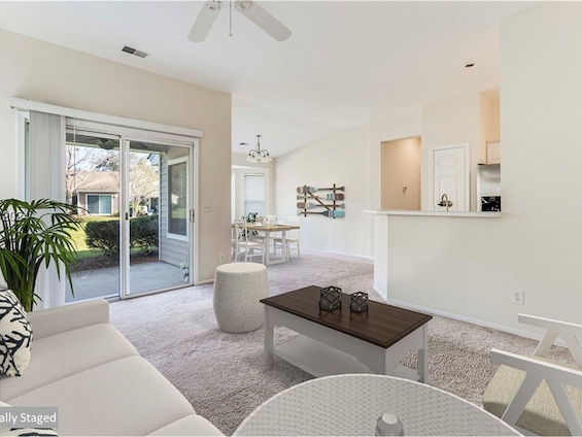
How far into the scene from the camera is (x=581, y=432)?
1.02m

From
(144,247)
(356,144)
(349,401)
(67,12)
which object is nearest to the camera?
(349,401)

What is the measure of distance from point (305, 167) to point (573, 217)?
5.87 metres

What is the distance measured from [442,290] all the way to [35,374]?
128 inches

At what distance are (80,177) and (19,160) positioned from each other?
556 mm

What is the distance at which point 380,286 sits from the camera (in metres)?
3.91

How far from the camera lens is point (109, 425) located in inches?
38.6

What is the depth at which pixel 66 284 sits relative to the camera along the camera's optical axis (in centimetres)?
322

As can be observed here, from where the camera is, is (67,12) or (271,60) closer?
(67,12)

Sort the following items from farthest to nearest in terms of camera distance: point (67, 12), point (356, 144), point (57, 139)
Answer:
1. point (356, 144)
2. point (57, 139)
3. point (67, 12)

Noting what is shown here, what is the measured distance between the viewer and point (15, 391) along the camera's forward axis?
1.17 m

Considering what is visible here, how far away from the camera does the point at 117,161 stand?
359cm

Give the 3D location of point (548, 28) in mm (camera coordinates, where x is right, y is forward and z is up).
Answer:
(2119, 2594, 1569)

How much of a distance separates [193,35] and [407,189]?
561 cm

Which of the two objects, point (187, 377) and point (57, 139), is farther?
point (57, 139)

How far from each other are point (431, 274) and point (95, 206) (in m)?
3.82

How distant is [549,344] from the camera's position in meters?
1.53

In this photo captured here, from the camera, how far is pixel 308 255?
694 centimetres

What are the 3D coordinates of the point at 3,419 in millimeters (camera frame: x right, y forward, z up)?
(-638, 648, -447)

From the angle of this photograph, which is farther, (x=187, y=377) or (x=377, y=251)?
(x=377, y=251)

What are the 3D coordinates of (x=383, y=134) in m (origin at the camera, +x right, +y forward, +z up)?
(1.83, 6.13, 1.67)

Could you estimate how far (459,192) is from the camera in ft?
16.1

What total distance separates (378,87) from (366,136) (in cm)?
222
